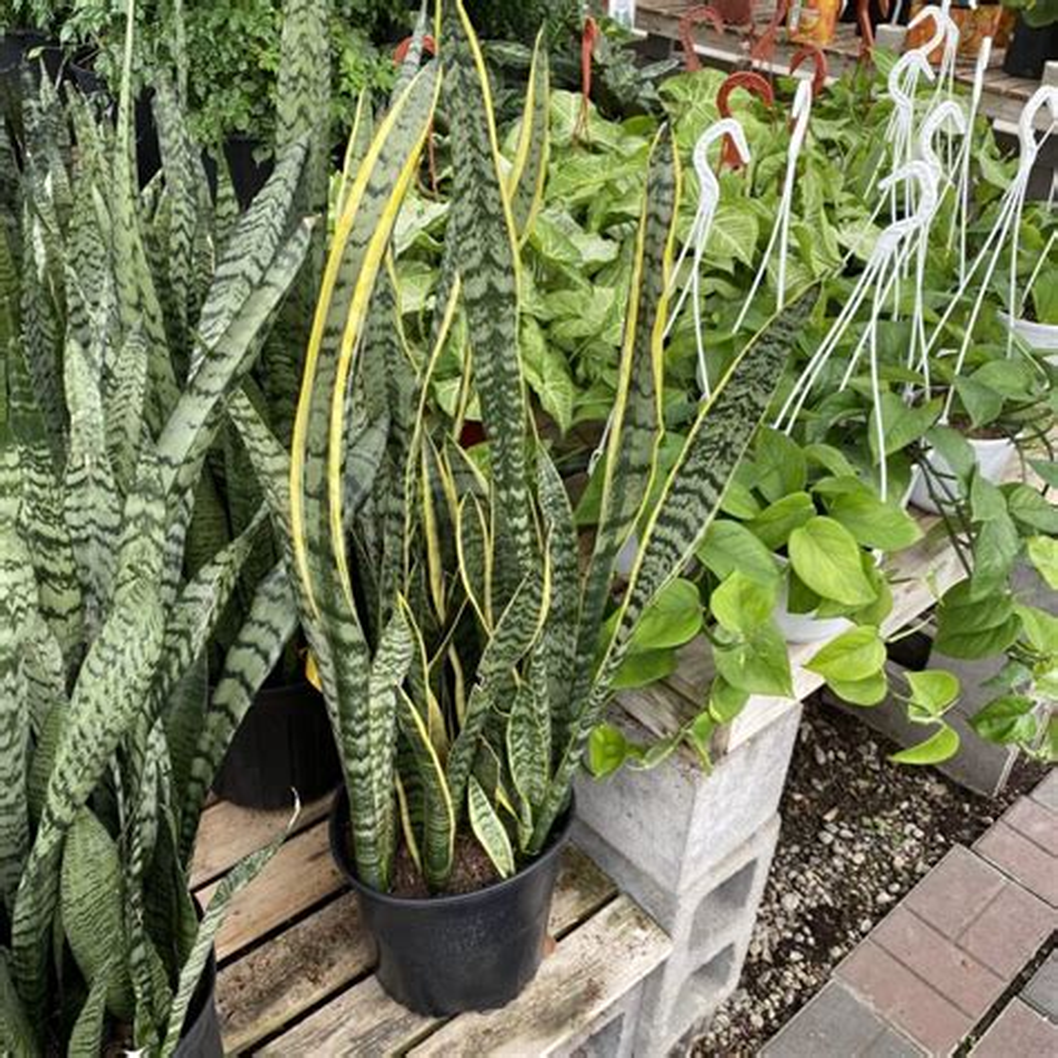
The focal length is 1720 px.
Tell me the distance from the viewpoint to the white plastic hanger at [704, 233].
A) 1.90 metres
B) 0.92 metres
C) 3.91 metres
A
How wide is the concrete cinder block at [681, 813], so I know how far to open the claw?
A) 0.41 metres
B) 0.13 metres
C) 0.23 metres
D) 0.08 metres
C
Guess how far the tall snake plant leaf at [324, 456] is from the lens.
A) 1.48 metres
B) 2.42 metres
A
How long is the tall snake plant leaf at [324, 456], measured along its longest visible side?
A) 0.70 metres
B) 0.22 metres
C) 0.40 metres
A
